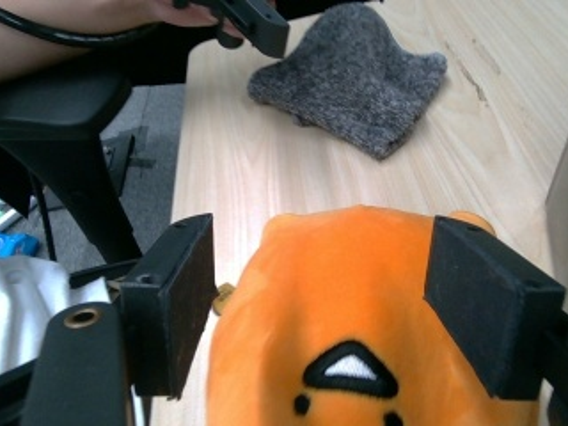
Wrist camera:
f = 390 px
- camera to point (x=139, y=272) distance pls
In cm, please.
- 7.2 centimeters, roughly.
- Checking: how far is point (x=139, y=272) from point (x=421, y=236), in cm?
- Close to 10.0 centimeters.
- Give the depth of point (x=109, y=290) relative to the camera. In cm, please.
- Roughly 37.4 centimeters.
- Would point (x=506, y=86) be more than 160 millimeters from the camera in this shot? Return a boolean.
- true
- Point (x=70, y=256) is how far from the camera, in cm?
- The depth is 116.3 centimeters.
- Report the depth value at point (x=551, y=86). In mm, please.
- 308 millimeters, roughly.
